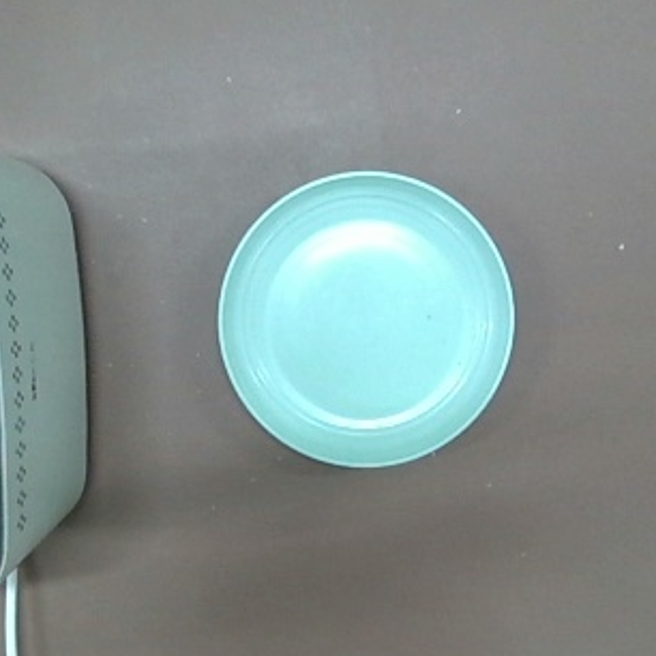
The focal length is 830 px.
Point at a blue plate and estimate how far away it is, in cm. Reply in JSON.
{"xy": [365, 322], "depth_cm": 57.7}
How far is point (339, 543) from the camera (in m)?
0.604
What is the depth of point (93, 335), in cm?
57.4
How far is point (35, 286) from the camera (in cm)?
46.2
